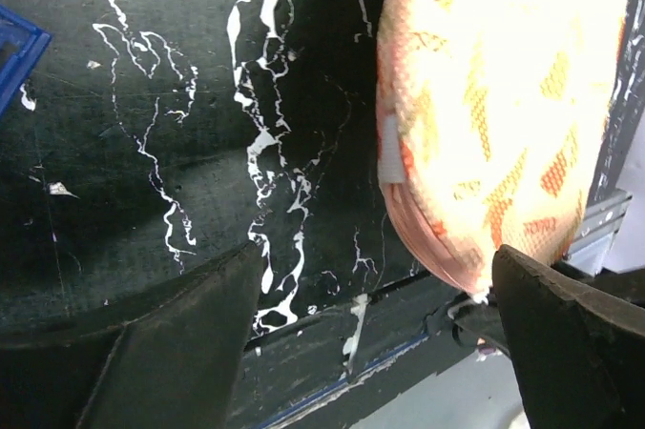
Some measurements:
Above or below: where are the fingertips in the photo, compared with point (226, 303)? Above
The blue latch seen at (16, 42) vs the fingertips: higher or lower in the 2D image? Higher
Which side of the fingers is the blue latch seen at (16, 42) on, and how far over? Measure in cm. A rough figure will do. 8 cm left
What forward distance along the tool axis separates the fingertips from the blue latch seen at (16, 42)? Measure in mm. Around 9 mm
